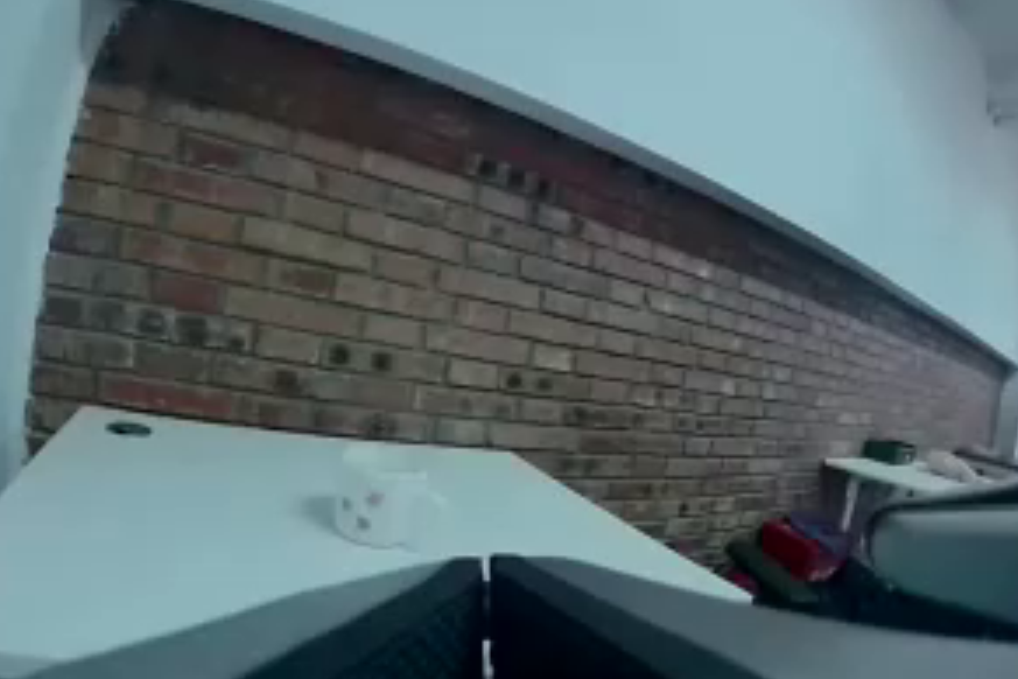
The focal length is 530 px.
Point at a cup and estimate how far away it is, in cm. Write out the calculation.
Location: (390, 505)
Endpoints: (336, 490), (447, 507)
Apparent size = sqrt((447 - 336)**2 + (507 - 490)**2) = 112 px
True size ~ 12.2 cm
Depth = focal length * true size / apparent size = 530 * 12.2 / 112 = 57.7 cm
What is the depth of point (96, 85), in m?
0.719
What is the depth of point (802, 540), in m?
1.409
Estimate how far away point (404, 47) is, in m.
0.788
